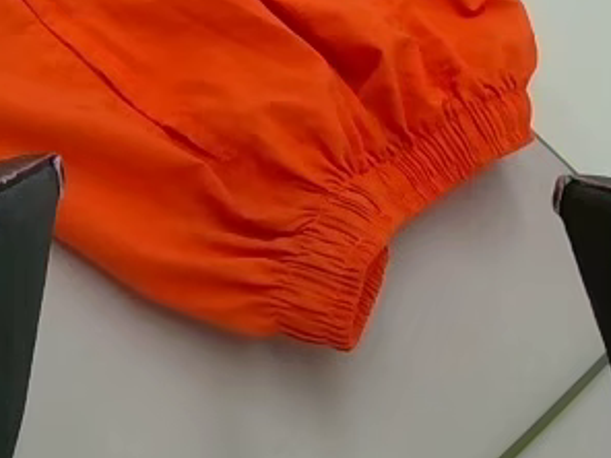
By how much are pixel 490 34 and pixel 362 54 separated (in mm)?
69

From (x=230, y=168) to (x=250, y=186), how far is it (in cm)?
1.1

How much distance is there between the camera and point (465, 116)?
1.081 ft

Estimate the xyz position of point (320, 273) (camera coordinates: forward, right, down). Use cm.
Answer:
(27.5, 0.5, 1.4)

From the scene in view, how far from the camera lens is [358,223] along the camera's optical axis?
0.942 ft

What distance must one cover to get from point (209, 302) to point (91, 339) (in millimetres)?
40

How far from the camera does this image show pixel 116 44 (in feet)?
1.04

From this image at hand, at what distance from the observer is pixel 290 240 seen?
28.1 centimetres

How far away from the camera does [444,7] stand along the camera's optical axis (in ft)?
1.20

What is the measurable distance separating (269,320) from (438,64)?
0.440 ft

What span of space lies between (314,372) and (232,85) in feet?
0.36

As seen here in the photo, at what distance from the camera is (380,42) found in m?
0.32

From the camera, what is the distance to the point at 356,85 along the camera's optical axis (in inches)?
12.78

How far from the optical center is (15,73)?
11.37 inches

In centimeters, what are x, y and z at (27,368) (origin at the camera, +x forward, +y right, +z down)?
(8.8, -3.0, 1.5)

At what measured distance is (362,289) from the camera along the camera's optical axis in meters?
0.28

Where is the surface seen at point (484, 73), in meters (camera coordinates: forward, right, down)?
(0.338, 0.074, -0.065)

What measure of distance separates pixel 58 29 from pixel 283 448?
0.582 ft
